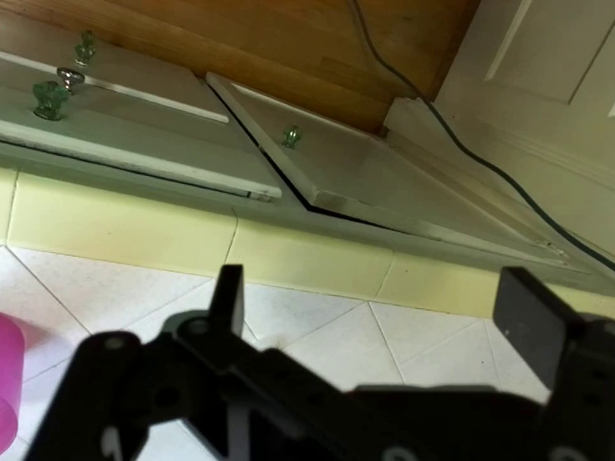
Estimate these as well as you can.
(1) how far apart the surface at [248, 196] and the surface at [319, 278]
(Unit: meters) Number only.
Solution: 0.107
(2) What's the z-distance of the surface at [136, 106] from the camera? (Unit: meters) Number only.
Solution: 0.575
(3) Which has the lower depth value, the surface at [8, 373] or the surface at [248, 196]?
Solution: surface at [8, 373]
(4) In this picture, how far from the camera is the surface at [319, 278]? (Unit: meters) Number only.
Solution: 0.413
(5) The surface at [245, 92] and the surface at [531, 299]: which is further from the camera?
Solution: surface at [245, 92]
(6) Looking at this photo, what's the depth of the surface at [338, 257]? (Unit: meters) Number only.
Solution: 0.408
(7) In the actual world, the surface at [136, 106] is how far from the surface at [8, 373]? (Unit: meters) Number only.
Solution: 0.375
